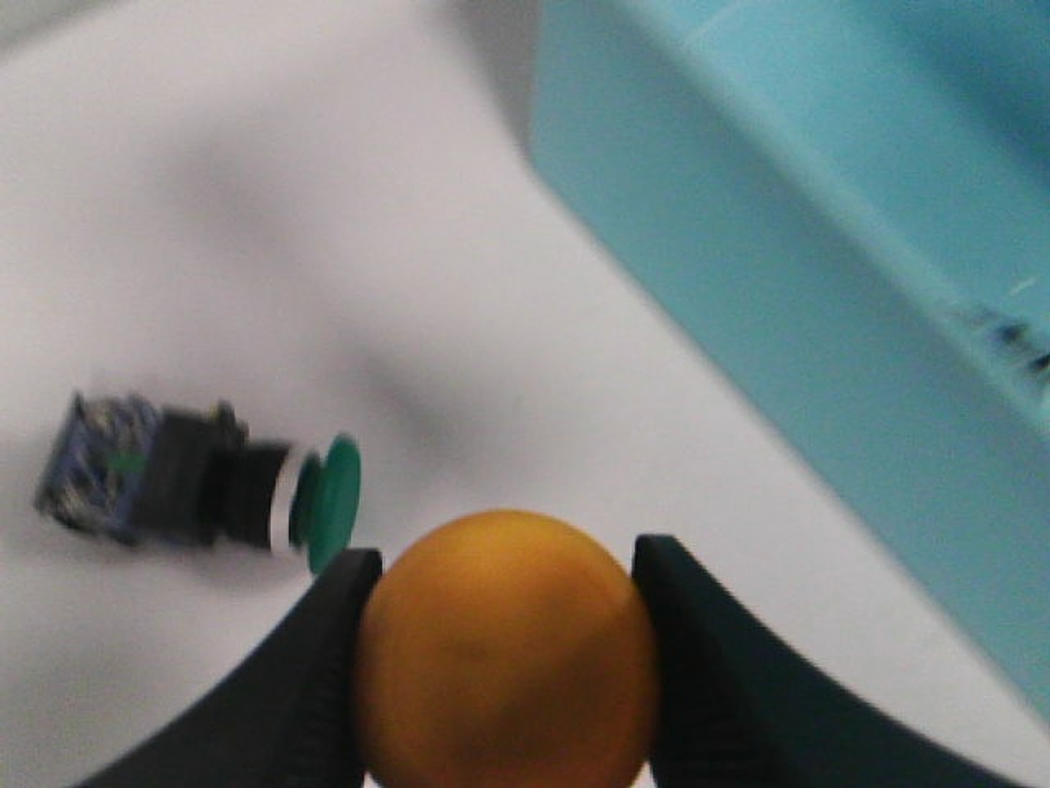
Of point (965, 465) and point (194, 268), point (965, 465) is higher.
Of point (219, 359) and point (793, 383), point (793, 383) is higher.
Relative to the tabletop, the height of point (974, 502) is 5.8 centimeters.
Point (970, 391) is 9.0 centimeters above the tabletop.
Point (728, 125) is 9.5 centimeters above the tabletop.
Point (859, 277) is 9.1 centimeters above the tabletop.
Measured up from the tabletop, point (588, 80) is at 6.6 centimeters.
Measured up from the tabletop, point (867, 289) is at 8.9 centimeters.
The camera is 25.1 centimeters above the tabletop.
